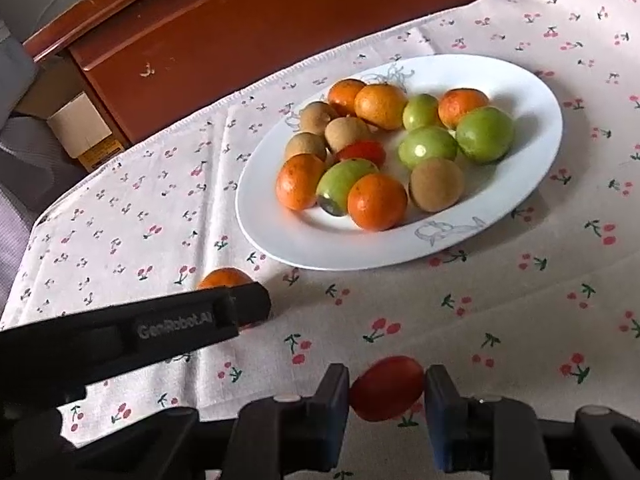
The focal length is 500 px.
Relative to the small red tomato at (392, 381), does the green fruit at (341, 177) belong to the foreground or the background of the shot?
The background
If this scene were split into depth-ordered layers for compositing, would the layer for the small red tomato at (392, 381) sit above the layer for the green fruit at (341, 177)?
Yes
